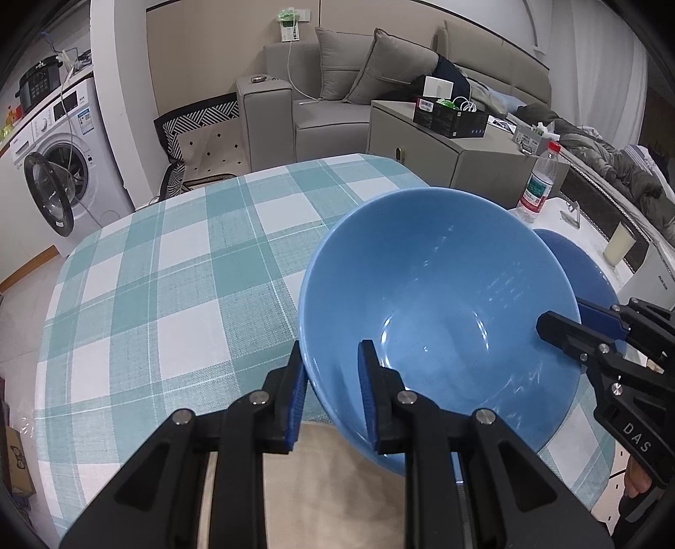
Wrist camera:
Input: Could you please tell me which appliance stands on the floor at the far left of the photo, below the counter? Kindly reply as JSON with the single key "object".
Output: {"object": "washing machine"}
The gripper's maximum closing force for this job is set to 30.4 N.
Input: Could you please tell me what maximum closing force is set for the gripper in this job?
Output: 30.4 N
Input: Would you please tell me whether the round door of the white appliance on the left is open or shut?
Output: Open
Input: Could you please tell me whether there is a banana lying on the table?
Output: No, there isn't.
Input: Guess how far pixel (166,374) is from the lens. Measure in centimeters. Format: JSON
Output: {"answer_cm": 19.5}
